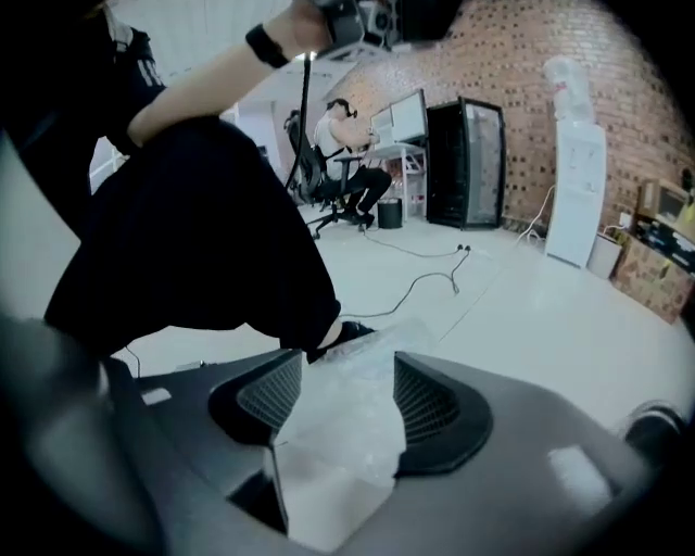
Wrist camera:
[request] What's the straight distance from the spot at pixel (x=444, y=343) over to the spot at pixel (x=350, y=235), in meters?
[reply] Around 1.162 meters.
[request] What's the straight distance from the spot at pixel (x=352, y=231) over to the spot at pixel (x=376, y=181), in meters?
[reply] Around 0.530 meters.
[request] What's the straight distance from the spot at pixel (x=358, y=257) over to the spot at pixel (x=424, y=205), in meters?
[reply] Around 1.277 meters.
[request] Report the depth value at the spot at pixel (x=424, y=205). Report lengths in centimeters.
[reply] Around 168.4 centimeters.
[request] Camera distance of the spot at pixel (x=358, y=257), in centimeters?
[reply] Around 94.1 centimeters.
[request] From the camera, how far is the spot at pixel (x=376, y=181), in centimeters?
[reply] Around 141.1 centimeters.
